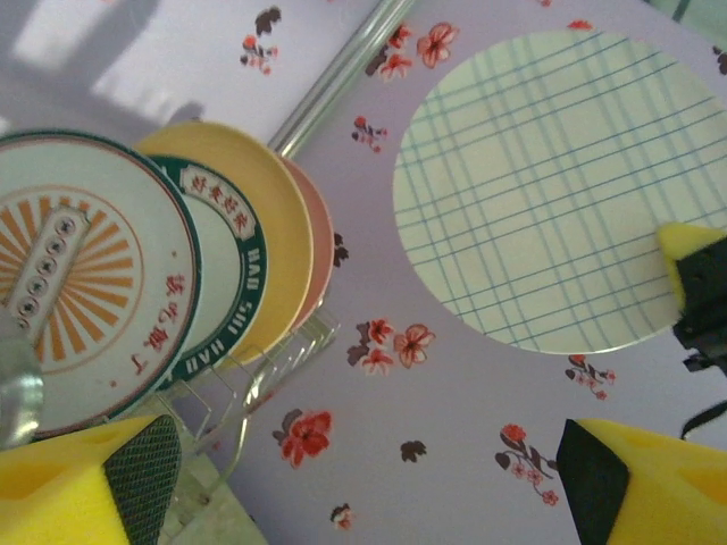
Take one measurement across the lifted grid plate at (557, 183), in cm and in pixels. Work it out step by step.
Actual size ≈ 24.9 cm
Edge pixels: (560, 31), (560, 353)
Apparent size = 353 - 31 = 322 px
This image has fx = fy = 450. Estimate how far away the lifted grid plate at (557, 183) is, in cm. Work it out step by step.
Depth = focal length × actual size / apparent size = 450 × 24.9 / 322 = 34.8 cm
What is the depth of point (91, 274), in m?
0.27
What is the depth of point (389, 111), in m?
0.71
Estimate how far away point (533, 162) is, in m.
0.35
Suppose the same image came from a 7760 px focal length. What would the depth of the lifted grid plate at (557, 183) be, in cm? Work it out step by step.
Depth = focal length × actual size / apparent size = 7760 × 24.9 / 322 = 600.1 cm
